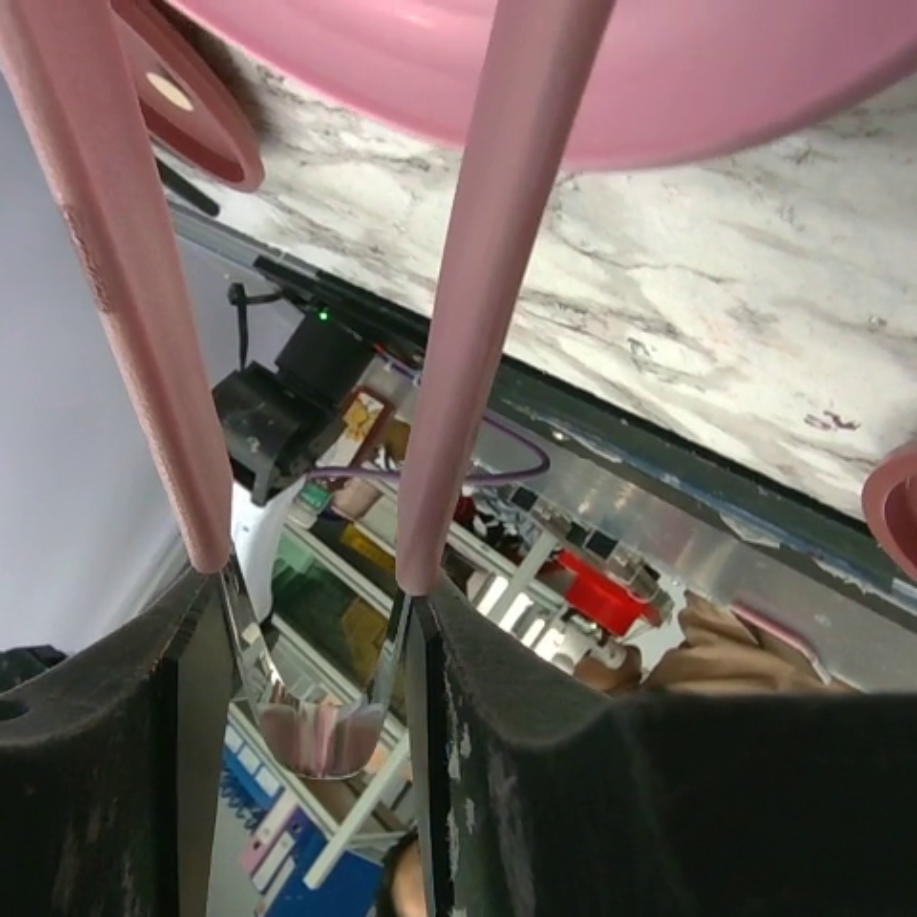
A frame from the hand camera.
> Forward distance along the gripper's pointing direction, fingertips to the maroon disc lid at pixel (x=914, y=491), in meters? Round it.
~0.05 meters.
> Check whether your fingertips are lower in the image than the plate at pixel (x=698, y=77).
Yes.
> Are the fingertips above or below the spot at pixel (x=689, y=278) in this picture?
Below.
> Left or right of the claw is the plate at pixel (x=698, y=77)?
Right.
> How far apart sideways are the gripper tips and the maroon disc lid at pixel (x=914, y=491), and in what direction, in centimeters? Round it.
17 centimeters right.
